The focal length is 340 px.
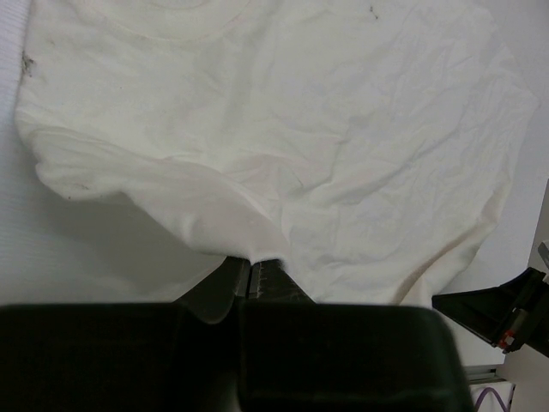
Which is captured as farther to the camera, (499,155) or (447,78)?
(499,155)

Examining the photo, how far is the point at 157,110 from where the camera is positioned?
253mm

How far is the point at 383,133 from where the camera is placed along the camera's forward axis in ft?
1.27

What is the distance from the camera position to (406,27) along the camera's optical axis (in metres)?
0.38

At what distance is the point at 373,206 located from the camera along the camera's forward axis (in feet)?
1.30

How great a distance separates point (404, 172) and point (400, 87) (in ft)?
0.33

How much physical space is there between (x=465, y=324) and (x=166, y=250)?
1.206 feet

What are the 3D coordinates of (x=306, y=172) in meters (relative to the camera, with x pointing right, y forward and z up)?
(0.039, 0.336, 0.036)

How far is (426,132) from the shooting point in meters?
0.43

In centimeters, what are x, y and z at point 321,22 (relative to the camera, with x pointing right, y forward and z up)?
(5.1, 32.1, 17.9)

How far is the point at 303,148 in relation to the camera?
33.0 cm

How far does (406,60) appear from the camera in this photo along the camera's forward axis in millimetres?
392

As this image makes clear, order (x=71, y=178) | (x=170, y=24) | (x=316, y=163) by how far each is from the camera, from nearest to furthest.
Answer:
(x=71, y=178)
(x=170, y=24)
(x=316, y=163)

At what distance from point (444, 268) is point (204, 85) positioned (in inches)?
16.26

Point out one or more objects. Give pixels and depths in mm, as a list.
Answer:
- cloth (283,146): 318 mm

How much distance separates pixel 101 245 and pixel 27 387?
23.9 cm

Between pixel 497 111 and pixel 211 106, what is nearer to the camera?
pixel 211 106

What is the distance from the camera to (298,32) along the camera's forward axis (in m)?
0.31
